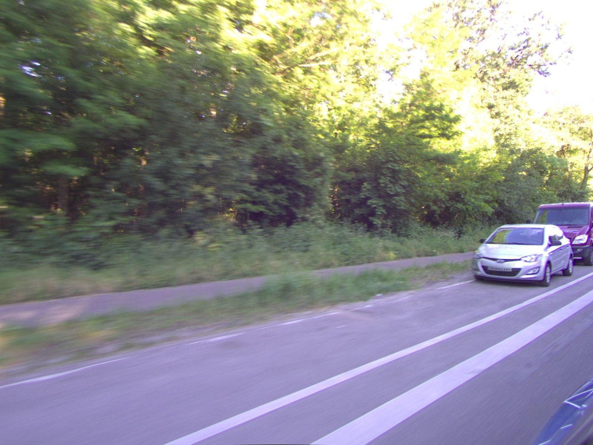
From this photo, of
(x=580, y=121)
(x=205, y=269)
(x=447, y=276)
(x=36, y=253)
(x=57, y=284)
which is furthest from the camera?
(x=580, y=121)

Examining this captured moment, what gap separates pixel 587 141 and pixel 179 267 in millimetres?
51242

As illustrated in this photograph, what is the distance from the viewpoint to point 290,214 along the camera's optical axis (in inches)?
646

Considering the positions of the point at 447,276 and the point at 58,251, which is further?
the point at 447,276

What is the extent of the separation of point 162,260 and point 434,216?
1632cm

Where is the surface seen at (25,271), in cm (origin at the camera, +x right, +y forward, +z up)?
(-534, 702, -93)

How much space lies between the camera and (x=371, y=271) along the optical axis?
957 centimetres

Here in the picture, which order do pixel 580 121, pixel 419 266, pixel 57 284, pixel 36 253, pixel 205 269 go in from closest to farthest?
pixel 57 284
pixel 36 253
pixel 205 269
pixel 419 266
pixel 580 121

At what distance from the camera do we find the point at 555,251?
31.6 feet

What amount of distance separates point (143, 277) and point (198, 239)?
1.99 metres

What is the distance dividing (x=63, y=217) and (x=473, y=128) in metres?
23.9

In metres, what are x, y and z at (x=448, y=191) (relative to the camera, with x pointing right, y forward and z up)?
(8.26, 20.41, 1.62)

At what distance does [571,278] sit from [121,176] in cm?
1233

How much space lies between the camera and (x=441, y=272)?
1142 cm

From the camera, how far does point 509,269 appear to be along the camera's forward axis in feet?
30.2

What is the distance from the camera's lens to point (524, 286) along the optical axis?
29.4ft

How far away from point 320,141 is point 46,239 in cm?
957

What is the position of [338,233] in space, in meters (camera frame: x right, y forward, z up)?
(1.63, 14.31, -0.38)

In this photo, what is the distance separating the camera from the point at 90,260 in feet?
27.0

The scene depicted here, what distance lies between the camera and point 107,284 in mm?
7684

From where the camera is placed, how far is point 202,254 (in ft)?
30.7

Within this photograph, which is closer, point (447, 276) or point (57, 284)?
point (57, 284)

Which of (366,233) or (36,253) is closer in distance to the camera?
(36,253)
